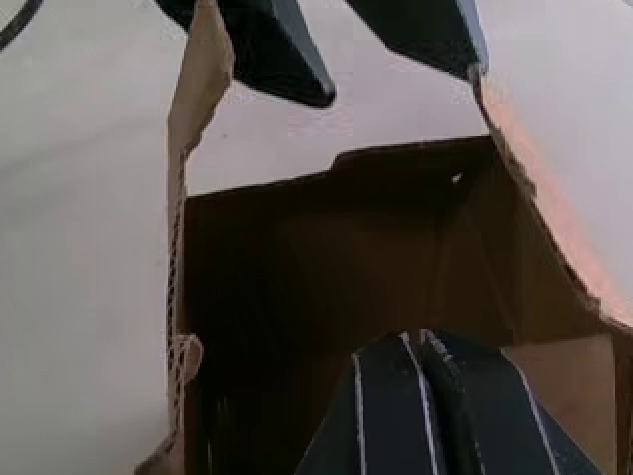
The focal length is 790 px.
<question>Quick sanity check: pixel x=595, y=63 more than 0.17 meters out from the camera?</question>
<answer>yes</answer>
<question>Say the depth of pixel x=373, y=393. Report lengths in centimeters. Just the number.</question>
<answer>7.5</answer>
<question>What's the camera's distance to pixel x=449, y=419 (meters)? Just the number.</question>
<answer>0.073</answer>
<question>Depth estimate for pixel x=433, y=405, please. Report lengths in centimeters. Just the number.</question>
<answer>7.5</answer>
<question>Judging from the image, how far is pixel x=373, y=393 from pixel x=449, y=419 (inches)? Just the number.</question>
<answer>0.3</answer>
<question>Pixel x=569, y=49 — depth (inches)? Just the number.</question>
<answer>12.5</answer>
